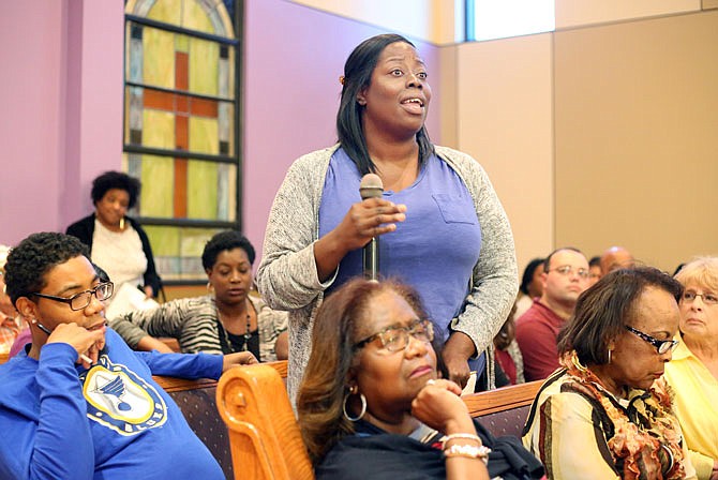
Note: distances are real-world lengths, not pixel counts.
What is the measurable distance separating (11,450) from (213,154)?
543 cm

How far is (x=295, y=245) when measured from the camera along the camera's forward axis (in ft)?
6.63

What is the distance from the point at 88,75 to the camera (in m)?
6.47

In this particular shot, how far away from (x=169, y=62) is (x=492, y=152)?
363 centimetres

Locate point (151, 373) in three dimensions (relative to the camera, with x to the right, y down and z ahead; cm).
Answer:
(-59, 38, 275)

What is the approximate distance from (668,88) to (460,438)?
7.74 metres

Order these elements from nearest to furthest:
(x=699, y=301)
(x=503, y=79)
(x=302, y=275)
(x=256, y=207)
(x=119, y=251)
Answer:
(x=302, y=275) → (x=699, y=301) → (x=119, y=251) → (x=256, y=207) → (x=503, y=79)

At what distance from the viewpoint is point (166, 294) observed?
7047 millimetres

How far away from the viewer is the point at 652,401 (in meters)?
2.40

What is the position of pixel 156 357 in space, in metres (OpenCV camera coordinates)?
(-0.59, 0.34, 2.82)

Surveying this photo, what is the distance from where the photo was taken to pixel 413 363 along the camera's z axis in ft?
5.52

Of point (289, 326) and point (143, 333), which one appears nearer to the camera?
point (289, 326)

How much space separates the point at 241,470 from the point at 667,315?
1122 millimetres

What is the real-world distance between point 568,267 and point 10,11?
12.4ft

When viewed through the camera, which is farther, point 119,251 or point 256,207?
point 256,207

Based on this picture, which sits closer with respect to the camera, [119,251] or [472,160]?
[472,160]

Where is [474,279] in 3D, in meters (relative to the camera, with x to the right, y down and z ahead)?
(0.26, 0.09, 2.16)

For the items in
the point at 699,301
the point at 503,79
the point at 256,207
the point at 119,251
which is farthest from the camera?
the point at 503,79

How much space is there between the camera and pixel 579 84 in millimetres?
9125

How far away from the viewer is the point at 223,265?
4.25 metres

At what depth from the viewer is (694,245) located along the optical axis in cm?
850

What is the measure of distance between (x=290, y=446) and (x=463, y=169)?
2.56ft

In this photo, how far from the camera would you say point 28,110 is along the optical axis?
6.24 meters
